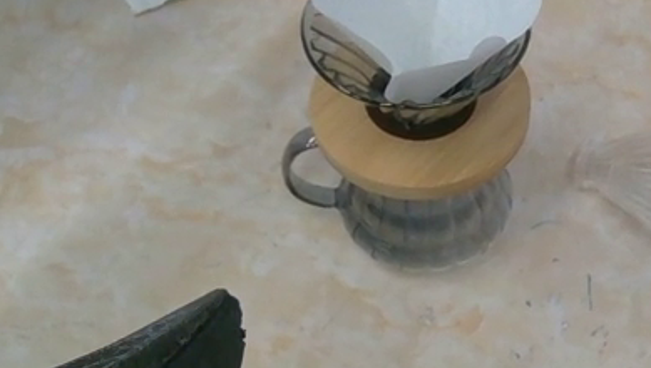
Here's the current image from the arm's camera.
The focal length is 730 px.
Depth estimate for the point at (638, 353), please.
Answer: 396 millimetres
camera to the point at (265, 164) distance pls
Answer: 519 millimetres
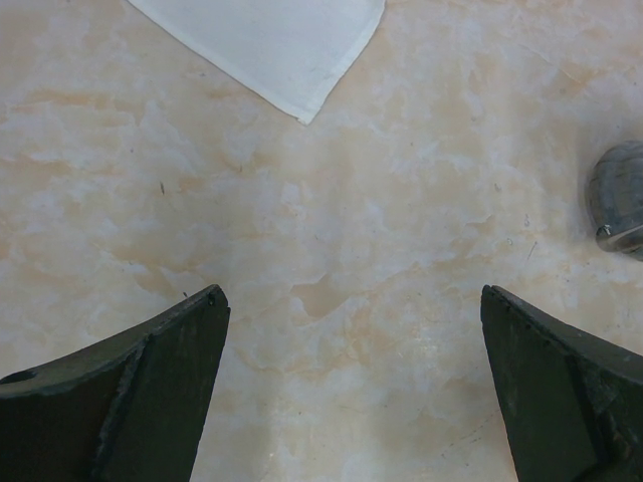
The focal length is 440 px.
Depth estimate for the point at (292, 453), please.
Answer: 300 millimetres
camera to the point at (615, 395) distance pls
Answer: 70 millimetres
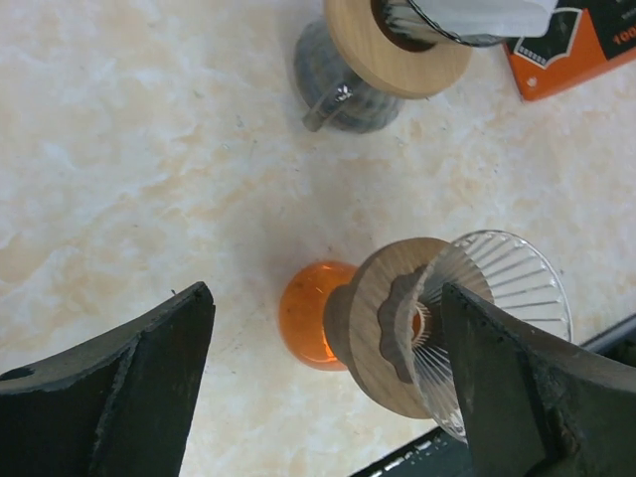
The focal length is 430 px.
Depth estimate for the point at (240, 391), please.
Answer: 334 millimetres
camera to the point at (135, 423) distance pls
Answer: 90 millimetres
